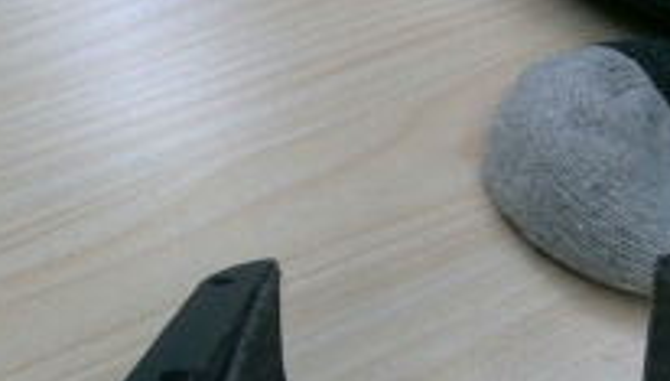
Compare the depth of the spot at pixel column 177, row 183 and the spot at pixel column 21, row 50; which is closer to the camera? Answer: the spot at pixel column 177, row 183
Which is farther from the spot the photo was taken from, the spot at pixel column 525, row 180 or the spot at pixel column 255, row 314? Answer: the spot at pixel column 525, row 180
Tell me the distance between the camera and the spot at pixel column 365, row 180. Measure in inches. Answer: 7.5 inches
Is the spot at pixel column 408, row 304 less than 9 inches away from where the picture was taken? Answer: yes
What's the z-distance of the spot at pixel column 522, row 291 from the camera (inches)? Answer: 6.4 inches
